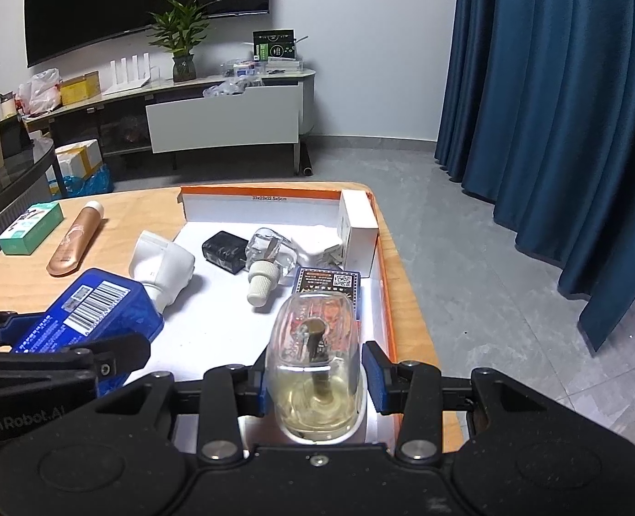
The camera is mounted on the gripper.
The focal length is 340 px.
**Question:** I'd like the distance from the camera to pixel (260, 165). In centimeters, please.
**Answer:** 156.6

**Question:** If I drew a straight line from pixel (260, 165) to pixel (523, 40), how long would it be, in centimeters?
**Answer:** 129.4

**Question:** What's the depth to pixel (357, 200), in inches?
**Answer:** 13.3

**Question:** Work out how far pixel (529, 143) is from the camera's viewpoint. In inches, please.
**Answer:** 39.5

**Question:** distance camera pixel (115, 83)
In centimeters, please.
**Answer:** 136.9

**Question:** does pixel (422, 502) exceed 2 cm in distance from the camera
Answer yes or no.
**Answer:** Yes

